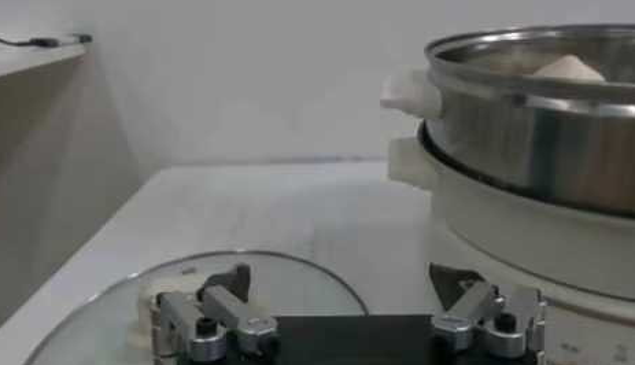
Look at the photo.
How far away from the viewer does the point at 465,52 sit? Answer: 416 mm.
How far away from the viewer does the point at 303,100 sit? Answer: 702 mm.
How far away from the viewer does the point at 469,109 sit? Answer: 295 mm.
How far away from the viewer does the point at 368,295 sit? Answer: 428 mm.
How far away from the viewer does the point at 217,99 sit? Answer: 710 mm.
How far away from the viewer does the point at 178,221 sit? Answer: 580 mm.
